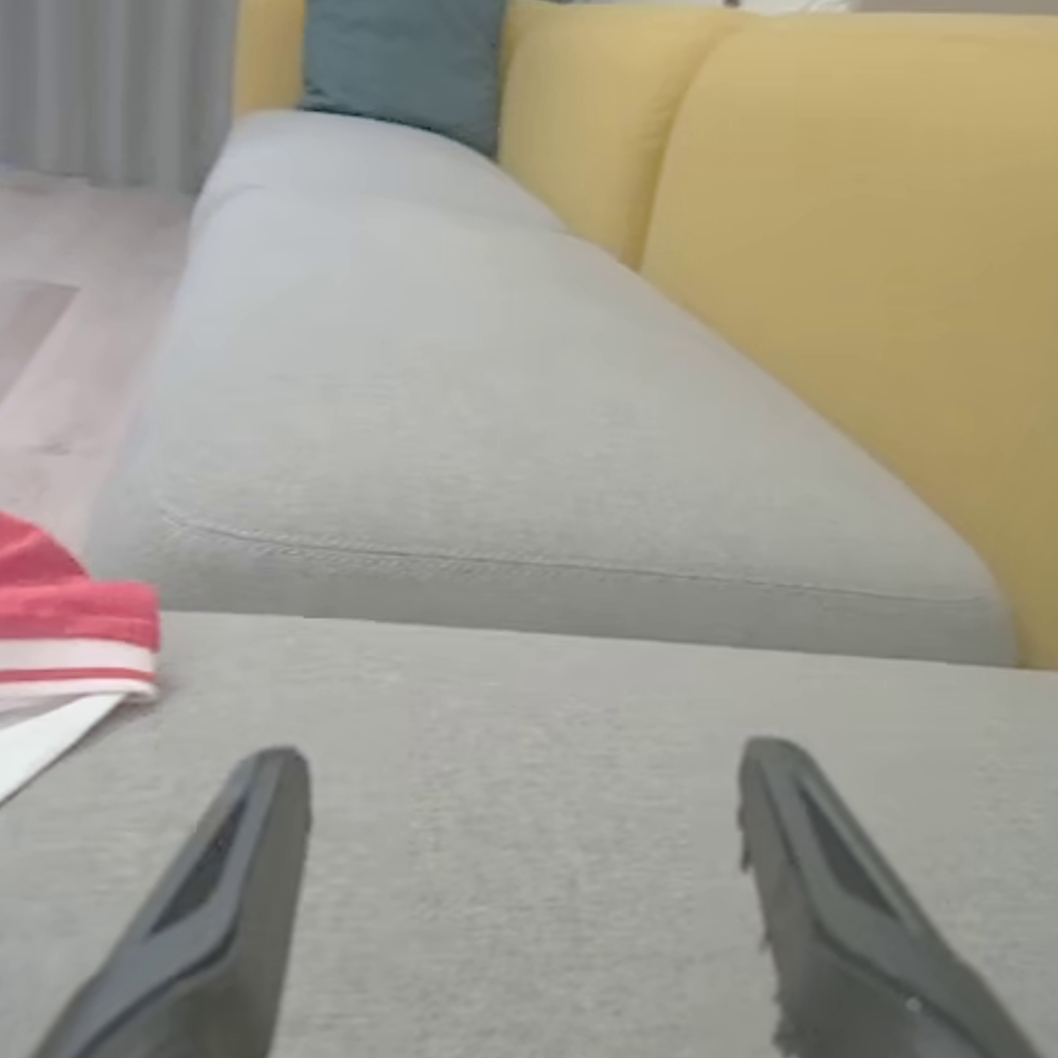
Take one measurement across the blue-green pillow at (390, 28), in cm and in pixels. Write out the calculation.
True size ≈ 42.9 cm
Edges: (308, 8), (498, 56)
Size in the image = √((498 - 308)² + (56 - 8)²) = 196 px
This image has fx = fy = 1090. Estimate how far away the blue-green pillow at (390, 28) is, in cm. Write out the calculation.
Depth = focal length · true size / size in the image = 1090 · 42.9 / 196 = 238.6 cm
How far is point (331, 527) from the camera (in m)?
0.562
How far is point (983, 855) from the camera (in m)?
0.322
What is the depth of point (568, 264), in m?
1.201
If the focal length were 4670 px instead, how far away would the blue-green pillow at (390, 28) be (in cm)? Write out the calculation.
Depth = focal length · true size / size in the image = 4670 · 42.9 / 196 = 1022.2 cm
